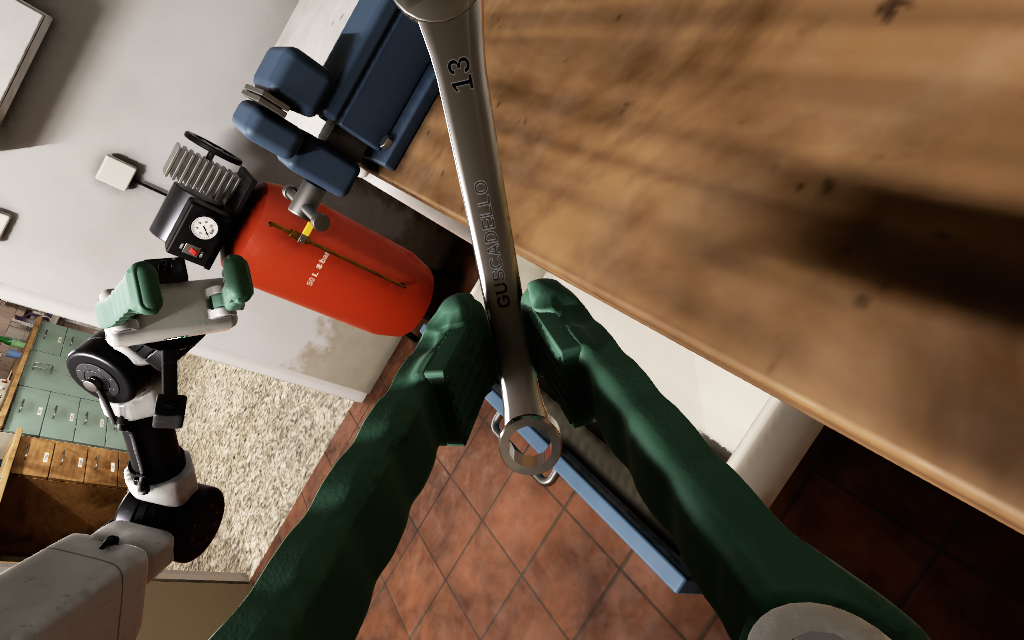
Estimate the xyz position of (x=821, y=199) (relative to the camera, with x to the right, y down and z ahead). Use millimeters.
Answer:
(124, -48, 214)

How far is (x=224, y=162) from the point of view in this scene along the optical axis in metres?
1.55

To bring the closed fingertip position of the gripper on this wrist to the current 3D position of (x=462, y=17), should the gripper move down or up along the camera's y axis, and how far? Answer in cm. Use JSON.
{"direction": "up", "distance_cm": 9.2}

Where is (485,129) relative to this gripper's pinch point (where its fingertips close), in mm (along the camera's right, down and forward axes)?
(-7, -61, -14)

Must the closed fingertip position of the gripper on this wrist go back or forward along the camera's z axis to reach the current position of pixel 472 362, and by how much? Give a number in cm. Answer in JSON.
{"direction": "back", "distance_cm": 2.1}

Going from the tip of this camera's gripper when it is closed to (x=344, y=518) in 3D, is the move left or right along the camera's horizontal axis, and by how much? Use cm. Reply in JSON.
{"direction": "left", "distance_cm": 3.1}

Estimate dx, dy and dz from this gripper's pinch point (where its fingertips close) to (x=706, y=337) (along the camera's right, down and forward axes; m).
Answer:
(0.083, 0.004, 0.051)

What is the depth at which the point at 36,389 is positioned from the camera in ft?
12.82

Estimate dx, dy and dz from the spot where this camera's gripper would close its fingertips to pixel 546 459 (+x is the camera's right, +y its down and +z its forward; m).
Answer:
(0.013, 0.044, 0.004)

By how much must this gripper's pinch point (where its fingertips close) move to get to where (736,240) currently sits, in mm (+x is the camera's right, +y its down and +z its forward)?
(99, -38, 57)

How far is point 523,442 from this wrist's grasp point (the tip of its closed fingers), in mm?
1332

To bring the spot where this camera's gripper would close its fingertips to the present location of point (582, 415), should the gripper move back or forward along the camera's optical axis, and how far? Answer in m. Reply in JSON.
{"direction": "back", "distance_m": 0.033}

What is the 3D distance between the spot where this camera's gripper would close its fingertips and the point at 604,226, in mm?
138

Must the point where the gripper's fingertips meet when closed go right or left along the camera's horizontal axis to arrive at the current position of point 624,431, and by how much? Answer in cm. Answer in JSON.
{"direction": "right", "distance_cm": 2.5}

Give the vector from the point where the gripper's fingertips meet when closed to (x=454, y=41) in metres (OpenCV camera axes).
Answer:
(-0.016, -0.086, -0.018)

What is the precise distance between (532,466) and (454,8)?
0.14 meters

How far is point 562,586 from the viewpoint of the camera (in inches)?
48.40

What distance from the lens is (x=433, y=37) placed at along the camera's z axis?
159mm
